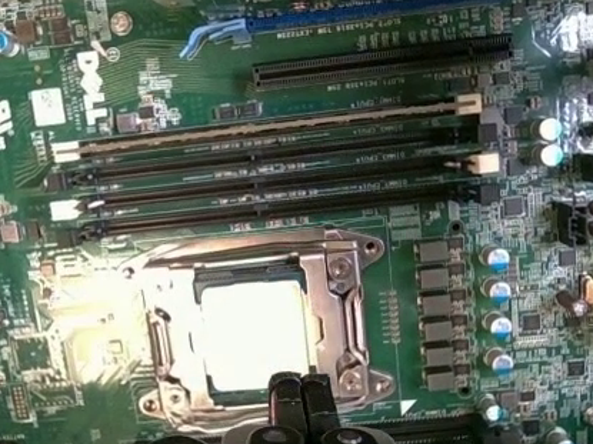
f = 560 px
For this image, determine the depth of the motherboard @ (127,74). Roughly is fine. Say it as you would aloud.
two hundred six millimetres
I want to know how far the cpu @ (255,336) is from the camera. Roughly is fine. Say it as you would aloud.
two hundred sixteen millimetres
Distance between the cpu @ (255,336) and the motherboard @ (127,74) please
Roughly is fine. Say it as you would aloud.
one hundred ten millimetres
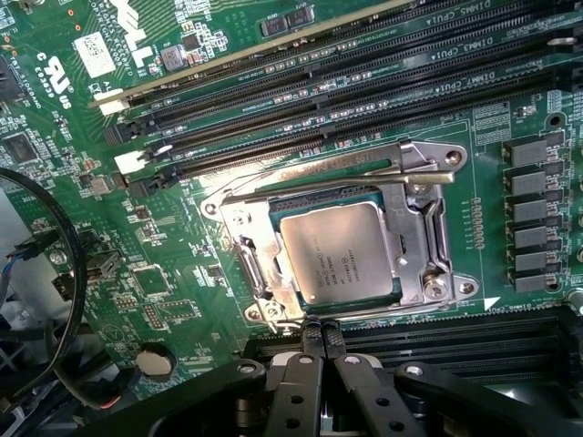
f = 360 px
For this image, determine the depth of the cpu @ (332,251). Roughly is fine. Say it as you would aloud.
one hundred forty-two millimetres
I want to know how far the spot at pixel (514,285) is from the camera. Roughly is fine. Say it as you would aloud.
one hundred thirty-nine millimetres
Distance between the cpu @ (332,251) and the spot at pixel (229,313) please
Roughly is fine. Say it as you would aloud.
sixty-seven millimetres
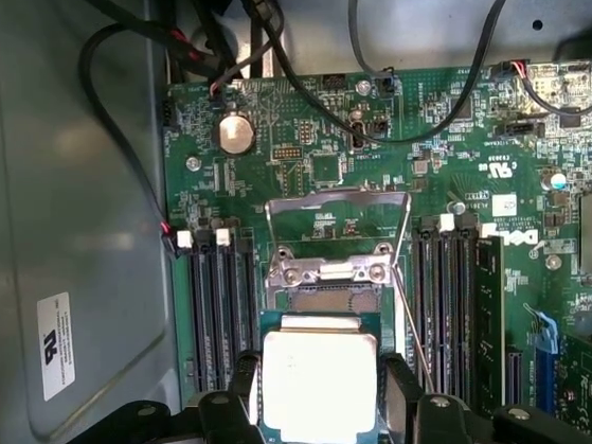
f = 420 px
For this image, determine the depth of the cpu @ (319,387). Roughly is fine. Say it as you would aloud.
one hundred forty-two millimetres
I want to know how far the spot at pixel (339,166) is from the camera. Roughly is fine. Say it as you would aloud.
two hundred thirty millimetres
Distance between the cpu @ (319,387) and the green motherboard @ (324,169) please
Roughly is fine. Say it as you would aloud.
one hundred twenty-three millimetres
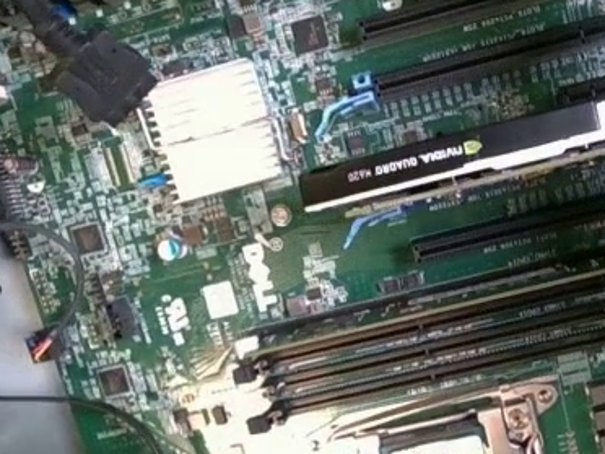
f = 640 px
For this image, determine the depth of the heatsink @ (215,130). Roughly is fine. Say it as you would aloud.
two hundred forty-seven millimetres
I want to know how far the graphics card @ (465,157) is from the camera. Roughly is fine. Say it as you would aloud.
one hundred seventy-one millimetres
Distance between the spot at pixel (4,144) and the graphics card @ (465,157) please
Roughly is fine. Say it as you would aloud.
one hundred ninety millimetres
